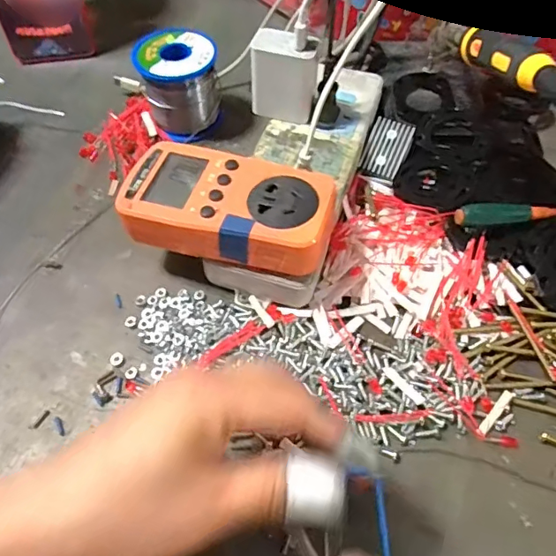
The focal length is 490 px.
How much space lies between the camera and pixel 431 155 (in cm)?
38.5

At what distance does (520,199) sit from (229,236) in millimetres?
234

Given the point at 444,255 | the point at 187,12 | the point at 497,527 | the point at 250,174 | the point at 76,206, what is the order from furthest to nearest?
1. the point at 187,12
2. the point at 76,206
3. the point at 444,255
4. the point at 250,174
5. the point at 497,527

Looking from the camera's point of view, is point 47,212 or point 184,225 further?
point 47,212

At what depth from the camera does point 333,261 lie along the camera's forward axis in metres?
0.334

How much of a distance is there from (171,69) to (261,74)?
7.2cm

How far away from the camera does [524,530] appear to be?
25.6 cm

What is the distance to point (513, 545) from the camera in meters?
0.252

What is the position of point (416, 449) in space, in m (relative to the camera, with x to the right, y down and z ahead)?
(0.078, 0.097, 0.279)

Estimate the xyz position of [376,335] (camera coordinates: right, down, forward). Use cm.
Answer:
(6.3, 3.7, 31.9)

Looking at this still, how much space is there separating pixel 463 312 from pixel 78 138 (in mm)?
333

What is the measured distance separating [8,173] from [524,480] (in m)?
0.424

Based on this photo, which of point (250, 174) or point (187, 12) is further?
point (187, 12)

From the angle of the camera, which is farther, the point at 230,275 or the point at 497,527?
the point at 230,275

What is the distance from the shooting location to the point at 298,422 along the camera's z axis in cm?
18.7

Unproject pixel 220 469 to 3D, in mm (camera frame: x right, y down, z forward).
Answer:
(-21, 69, 177)

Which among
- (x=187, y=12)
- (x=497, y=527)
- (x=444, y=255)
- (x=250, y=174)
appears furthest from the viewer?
(x=187, y=12)

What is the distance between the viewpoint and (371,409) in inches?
11.29

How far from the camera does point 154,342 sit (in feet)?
1.031

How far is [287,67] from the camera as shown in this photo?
13.77 inches

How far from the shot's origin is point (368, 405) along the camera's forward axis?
0.288 m

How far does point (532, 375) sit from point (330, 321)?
0.415ft

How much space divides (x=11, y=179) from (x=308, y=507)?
1.154ft
